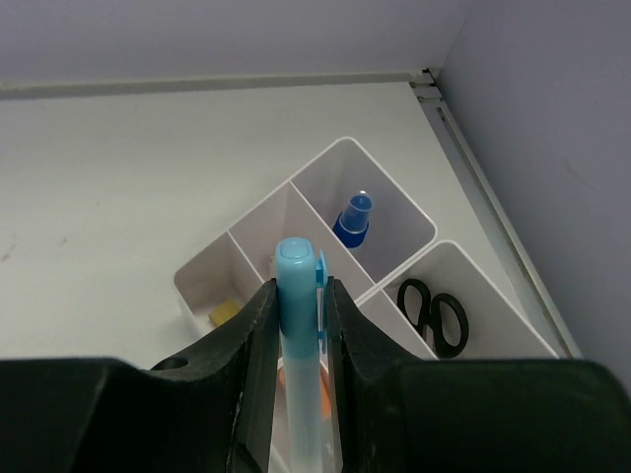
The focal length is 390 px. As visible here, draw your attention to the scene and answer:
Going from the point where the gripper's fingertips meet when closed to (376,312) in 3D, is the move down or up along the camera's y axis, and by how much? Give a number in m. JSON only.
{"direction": "down", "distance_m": 0.027}

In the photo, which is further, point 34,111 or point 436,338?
point 34,111

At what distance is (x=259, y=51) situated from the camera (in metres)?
0.47

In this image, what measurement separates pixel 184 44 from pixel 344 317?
0.45m

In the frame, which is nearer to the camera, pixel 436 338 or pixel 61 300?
pixel 436 338

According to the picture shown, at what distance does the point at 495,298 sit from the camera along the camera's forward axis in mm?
226

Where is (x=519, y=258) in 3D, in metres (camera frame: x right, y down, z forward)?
(0.222, 0.021, 0.427)

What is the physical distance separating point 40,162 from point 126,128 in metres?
0.09

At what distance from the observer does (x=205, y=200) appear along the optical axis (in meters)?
0.38

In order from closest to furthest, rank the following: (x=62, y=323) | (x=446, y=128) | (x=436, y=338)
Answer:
(x=436, y=338) < (x=62, y=323) < (x=446, y=128)

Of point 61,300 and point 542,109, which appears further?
point 542,109

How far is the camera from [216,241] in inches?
10.50

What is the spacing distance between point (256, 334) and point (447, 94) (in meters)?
0.56

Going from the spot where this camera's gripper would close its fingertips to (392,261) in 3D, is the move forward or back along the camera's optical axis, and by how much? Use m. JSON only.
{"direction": "forward", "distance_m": 0.128}

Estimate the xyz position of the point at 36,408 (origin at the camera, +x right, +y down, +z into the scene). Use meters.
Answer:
(-0.023, 0.014, 0.032)

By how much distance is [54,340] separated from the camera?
11.69 inches

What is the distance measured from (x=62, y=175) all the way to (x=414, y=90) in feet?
1.43

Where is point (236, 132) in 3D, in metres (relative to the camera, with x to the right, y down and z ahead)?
(-0.090, -0.118, 0.430)

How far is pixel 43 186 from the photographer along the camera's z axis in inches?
14.16

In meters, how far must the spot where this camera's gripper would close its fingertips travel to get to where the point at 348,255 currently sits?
0.10

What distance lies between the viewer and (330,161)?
10.88 inches

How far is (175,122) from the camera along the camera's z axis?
1.388 feet

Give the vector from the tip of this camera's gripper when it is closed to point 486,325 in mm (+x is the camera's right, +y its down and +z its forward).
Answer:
(110, 35, 92)

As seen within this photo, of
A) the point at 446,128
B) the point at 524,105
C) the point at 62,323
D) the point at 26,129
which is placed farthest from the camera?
the point at 446,128

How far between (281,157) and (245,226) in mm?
170

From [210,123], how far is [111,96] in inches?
4.48

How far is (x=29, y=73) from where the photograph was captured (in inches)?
16.58
